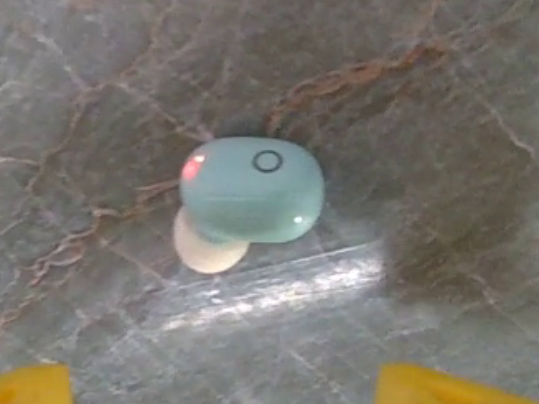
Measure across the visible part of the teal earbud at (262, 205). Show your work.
Real size: about 2.1 cm
Opposite edges: (183, 205), (322, 205)
Size in the image = 322 - 183 = 139 px
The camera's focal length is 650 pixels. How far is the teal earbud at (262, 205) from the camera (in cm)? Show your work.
Depth = focal length * real size / size in the image = 650 * 2.1 / 139 = 9.8 cm
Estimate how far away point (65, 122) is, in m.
0.11
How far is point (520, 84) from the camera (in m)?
0.09
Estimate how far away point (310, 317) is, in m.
0.11
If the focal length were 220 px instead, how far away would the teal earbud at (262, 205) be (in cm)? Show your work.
Depth = focal length * real size / size in the image = 220 * 2.1 / 139 = 3.3 cm
